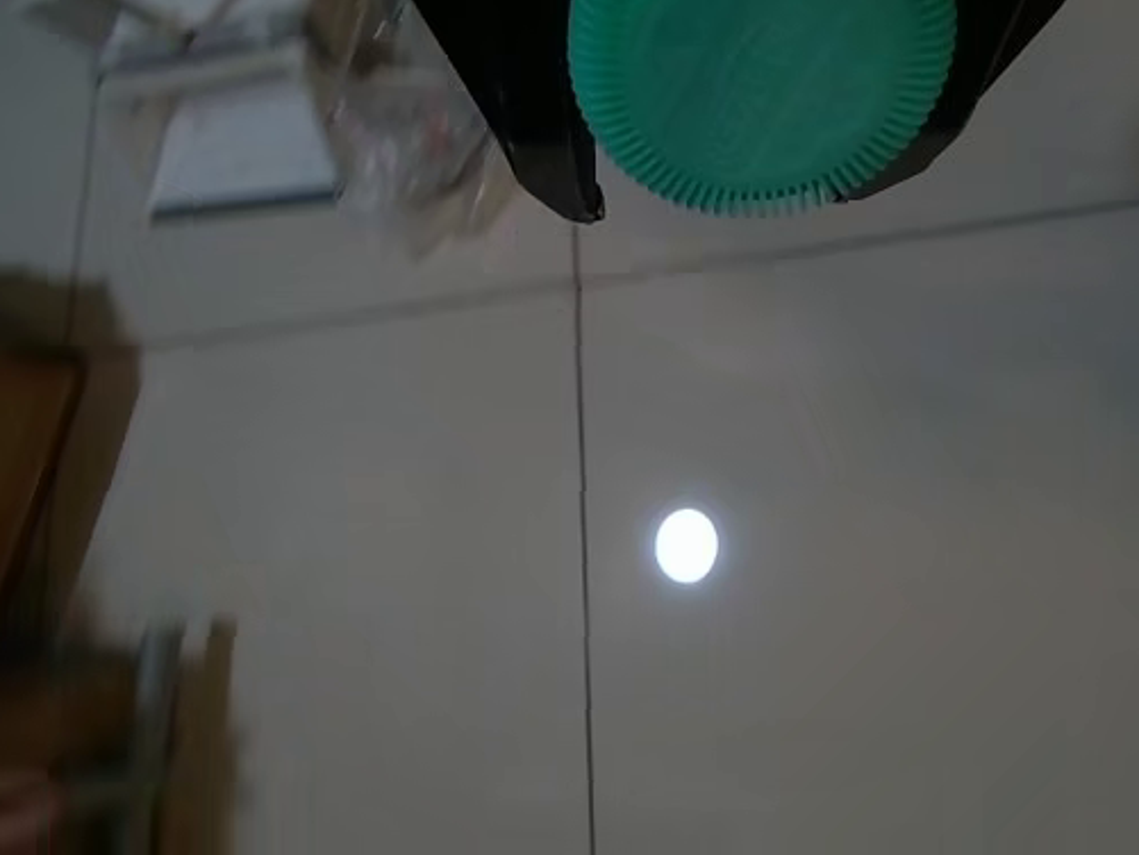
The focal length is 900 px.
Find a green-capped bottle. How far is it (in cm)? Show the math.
Pixel: (760, 42)
Edge pixels: (571, 9), (955, 9)
Size in the image = 955 - 571 = 384 px
True size ≈ 2.9 cm
Depth = focal length · true size / size in the image = 900 · 2.9 / 384 = 6.8 cm
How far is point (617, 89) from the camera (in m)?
0.07
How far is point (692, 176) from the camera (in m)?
0.07
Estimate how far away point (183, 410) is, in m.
0.82
